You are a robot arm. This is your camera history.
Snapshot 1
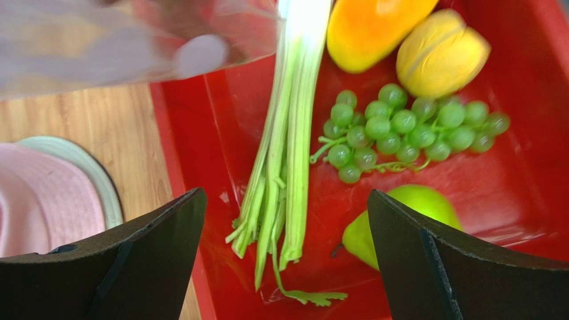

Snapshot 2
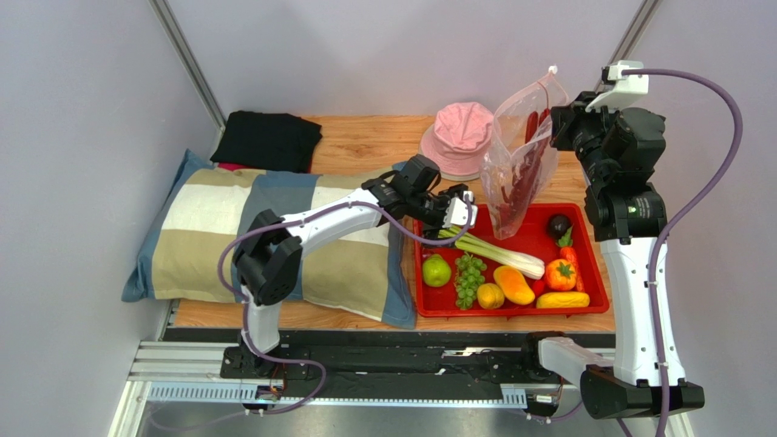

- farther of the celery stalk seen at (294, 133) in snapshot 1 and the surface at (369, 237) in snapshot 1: The celery stalk seen at (294, 133) in snapshot 1
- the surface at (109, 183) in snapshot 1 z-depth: 34.4cm
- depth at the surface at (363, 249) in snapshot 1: 22.5cm
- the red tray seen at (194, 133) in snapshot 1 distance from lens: 27.1cm
